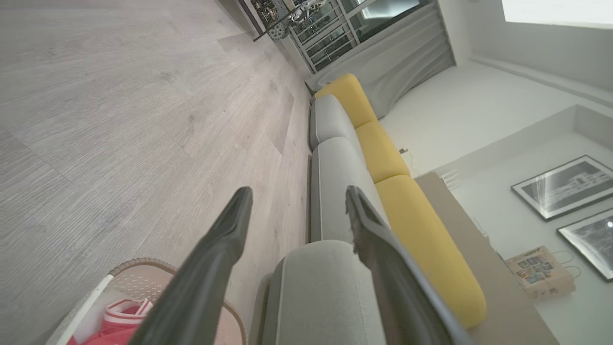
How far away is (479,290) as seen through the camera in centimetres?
116.2

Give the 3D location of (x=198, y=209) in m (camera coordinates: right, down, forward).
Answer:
(-0.318, 0.135, 0.700)

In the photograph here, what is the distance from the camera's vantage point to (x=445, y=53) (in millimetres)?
3347

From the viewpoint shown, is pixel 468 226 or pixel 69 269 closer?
pixel 69 269

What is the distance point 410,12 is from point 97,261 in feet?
13.646

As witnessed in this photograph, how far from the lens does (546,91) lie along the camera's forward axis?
85.31 inches

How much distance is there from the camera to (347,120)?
249.9cm

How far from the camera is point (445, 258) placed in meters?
1.303

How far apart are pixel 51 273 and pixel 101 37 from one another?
0.661 meters

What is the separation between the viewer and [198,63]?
1077 millimetres

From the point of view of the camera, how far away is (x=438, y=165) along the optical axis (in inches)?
88.88

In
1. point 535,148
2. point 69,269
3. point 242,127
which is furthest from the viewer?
point 535,148

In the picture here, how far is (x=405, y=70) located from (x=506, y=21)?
1.228 metres

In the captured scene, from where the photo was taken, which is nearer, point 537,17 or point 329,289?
point 329,289

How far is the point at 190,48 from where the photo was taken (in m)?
1.084

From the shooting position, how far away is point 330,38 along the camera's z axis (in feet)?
11.442

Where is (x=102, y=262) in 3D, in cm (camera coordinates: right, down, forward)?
(-38.8, 18.9, 43.4)

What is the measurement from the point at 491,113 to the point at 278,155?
7.751 ft

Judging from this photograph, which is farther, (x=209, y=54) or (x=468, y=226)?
(x=468, y=226)

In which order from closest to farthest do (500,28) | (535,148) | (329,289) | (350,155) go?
1. (329,289)
2. (350,155)
3. (535,148)
4. (500,28)

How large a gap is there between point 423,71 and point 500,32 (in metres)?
0.989

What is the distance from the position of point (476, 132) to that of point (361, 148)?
116.6 centimetres

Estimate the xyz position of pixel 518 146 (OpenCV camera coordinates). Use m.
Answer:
(1.992, -0.170, 2.107)
